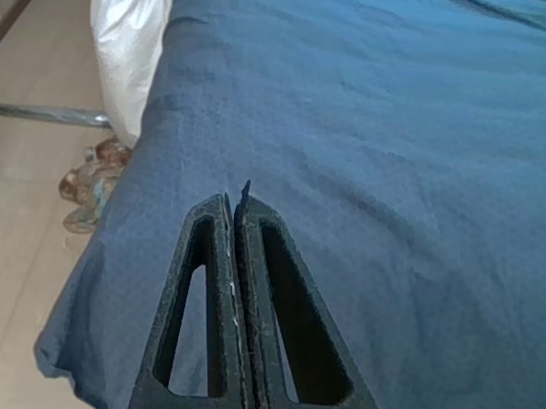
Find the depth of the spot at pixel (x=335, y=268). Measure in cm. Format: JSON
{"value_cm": 40.1}
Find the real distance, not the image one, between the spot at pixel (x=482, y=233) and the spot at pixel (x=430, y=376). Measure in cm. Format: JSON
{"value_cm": 10.4}
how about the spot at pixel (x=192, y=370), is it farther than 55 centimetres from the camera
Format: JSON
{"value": false}
